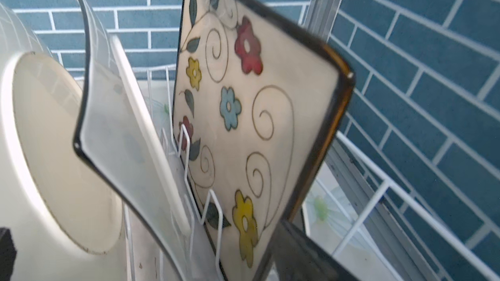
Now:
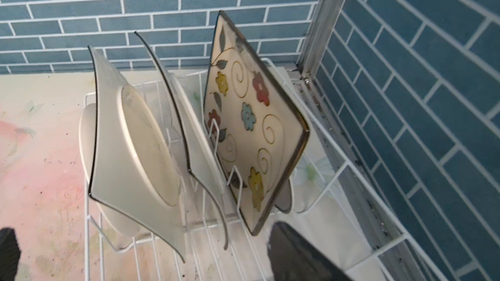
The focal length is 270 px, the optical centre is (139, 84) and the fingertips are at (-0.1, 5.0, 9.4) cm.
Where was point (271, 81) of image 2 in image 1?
[270, 18]
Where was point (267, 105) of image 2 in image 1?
[260, 73]
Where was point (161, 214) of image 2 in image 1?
[69, 266]
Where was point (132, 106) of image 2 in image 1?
[52, 88]
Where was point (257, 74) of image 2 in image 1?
[243, 25]
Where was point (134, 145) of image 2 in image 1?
[22, 139]
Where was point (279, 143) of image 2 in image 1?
[284, 131]
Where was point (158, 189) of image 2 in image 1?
[60, 218]
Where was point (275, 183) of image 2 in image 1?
[279, 207]
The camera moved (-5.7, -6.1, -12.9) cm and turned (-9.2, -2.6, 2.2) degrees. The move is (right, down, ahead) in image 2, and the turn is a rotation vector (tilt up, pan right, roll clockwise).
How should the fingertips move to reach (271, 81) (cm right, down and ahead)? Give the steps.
Match in image 1: (270, 18)
Lens distortion: small
Without the rotation = (270, 18) rotated by (9.2, 2.6, -2.2) degrees = (290, -38)
Disparity in y = -38 − 81 = -119 px
Pixels from centre = -38 − 84 = -122 px
Depth = (focal length × move down − pixels from centre × move ahead) ÷ disparity = (270 × (-6.1) − (-122) × (-12.9)) ÷ (-119) = (-1647 − 1573.8) ÷ (-119) = -3220.8 ÷ (-119) = 27.1 cm
Right of the camera = (x − centre x) × depth ÷ focal length = (271 − 139) × 27.1 ÷ 270 = 13.2 cm
Down from the camera = (y − centre y) × depth ÷ focal length = (81 − 84) × 27.1 ÷ 270 = -0.3 cm
From the fingertips = (right, down, depth) − fingertips = (13.2, -0.3, 27.1) − (-0.1, 5.0, 9.4) = (13.3, -5.3, 17.7) cm
Between the fingers? no
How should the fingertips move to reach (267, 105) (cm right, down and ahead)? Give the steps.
Match in image 1: (260, 73)
Lens distortion: small
Without the rotation = (260, 73) rotated by (9.2, 2.6, -2.2) degrees = (276, 23)
Disparity in y = 23 − 105 = -82 px
Pixels from centre = 23 − 84 = -61 px
Depth = (focal length × move down − pixels from centre × move ahead) ÷ disparity = (270 × (-6.1) − (-61) × (-12.9)) ÷ (-82) = (-1647 − 786.9) ÷ (-82) = -2433.9 ÷ (-82) = 29.7 cm
Right of the camera = (x − centre x) × depth ÷ focal length = (267 − 139) × 29.7 ÷ 270 = 14.1 cm
Down from the camera = (y − centre y) × depth ÷ focal length = (105 − 84) × 29.7 ÷ 270 = 2.3 cm
From the fingertips = (right, down, depth) − fingertips = (14.1, 2.3, 29.7) − (-0.1, 5.0, 9.4) = (14.2, -2.7, 20.3) cm
Between the fingers? no
